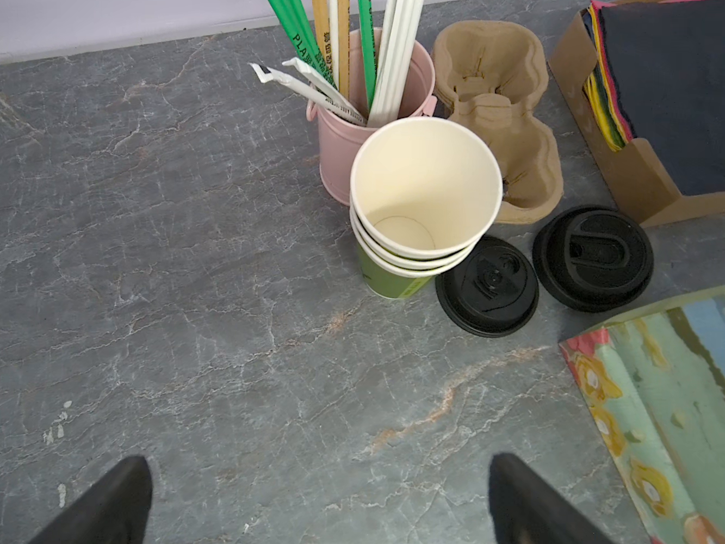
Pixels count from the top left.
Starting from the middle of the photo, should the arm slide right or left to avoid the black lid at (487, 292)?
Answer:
Left
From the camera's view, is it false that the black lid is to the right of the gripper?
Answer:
No
